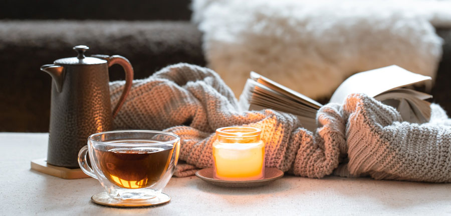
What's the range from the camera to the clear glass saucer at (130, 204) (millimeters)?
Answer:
913 mm
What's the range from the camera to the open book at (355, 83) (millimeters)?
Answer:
1191 mm
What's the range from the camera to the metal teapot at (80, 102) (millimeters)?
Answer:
1052 mm
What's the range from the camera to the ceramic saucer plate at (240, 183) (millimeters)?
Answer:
985 mm
